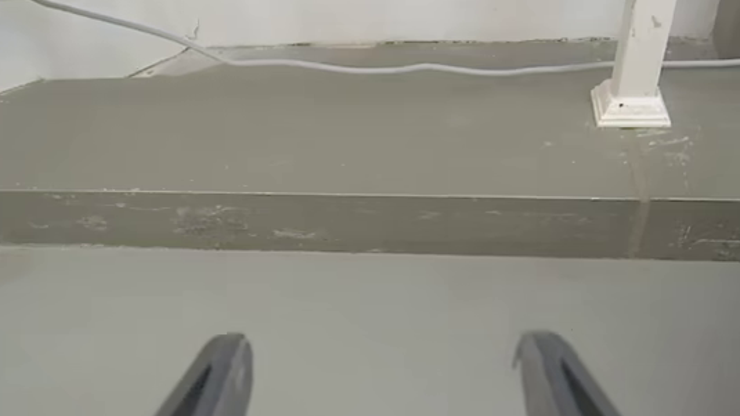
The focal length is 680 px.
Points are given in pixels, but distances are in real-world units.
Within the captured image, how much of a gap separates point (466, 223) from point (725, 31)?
0.43m

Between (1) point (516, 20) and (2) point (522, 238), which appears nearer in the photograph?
(2) point (522, 238)

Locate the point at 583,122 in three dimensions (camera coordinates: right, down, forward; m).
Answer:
(0.219, -0.086, 0.721)

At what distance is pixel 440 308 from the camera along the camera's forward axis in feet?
2.04

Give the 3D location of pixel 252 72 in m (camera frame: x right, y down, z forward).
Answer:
(-0.148, -0.168, 0.880)

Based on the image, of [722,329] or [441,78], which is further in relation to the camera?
[441,78]

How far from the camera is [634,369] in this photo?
21.59 inches

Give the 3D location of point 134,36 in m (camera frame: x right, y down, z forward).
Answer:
(-0.307, -0.222, 0.915)

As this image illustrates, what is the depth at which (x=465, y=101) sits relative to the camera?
2.545 feet

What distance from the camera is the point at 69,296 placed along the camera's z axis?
2.223ft

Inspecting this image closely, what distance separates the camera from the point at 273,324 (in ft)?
2.05

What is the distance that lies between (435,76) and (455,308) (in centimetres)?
32.0

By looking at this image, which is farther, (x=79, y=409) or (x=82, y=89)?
(x=82, y=89)

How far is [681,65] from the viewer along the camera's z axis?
2.602ft

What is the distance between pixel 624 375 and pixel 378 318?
0.21 m

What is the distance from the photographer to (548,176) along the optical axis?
0.65 m

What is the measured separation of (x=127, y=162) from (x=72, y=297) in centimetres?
15.8

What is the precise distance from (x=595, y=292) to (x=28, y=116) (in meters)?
0.69

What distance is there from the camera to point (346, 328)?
0.61 meters

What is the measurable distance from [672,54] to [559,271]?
13.78 inches

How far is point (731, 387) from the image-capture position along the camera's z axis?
1.724 feet
